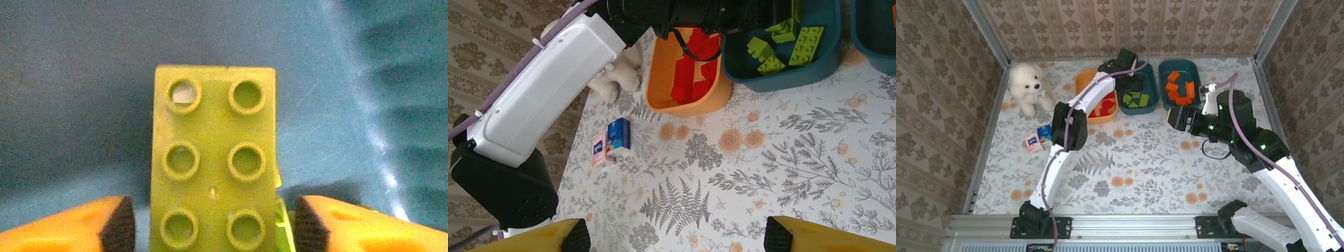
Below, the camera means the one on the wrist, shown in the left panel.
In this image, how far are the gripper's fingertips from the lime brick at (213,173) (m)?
Estimated at 0.017 m.

